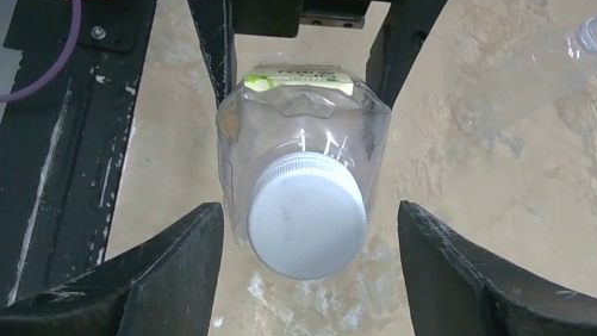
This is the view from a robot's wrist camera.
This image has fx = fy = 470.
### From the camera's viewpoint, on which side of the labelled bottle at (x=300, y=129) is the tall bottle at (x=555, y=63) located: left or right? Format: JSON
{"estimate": "right"}

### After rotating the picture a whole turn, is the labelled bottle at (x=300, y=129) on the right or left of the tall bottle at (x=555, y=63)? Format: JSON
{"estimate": "left"}

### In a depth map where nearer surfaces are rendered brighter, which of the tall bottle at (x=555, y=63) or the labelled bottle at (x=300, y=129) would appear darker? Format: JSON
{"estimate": "the tall bottle"}

